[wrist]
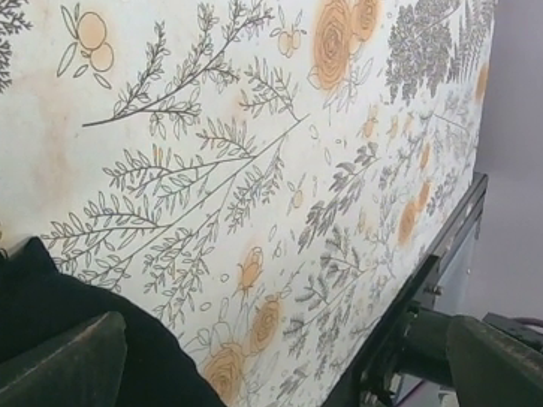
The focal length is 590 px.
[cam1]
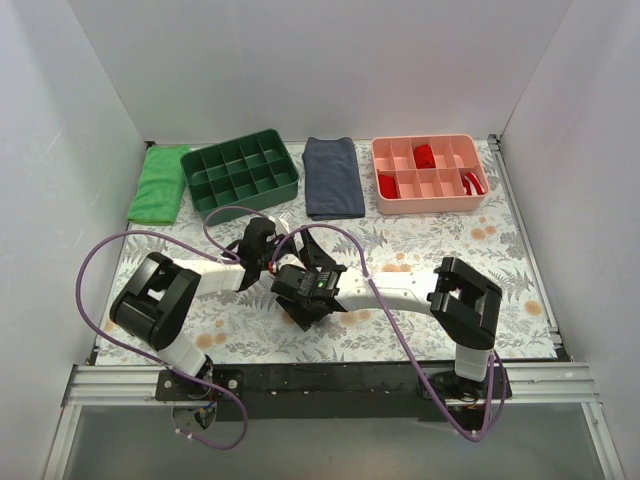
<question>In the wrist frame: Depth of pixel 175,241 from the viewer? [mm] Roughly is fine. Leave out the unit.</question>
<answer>214</answer>
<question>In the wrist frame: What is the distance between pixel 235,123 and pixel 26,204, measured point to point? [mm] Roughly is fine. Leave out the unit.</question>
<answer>97</answer>
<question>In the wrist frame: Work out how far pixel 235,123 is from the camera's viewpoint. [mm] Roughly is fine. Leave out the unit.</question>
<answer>232</answer>
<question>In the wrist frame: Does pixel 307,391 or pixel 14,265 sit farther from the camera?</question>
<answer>pixel 307,391</answer>
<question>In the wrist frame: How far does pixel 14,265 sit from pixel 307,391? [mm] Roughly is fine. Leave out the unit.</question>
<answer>249</answer>
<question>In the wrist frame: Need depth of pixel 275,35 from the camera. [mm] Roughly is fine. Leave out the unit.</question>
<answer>245</answer>
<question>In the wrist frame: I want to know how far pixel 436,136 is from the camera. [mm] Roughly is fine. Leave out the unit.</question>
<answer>497</answer>
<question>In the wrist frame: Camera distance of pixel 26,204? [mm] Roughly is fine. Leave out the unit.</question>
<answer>155</answer>
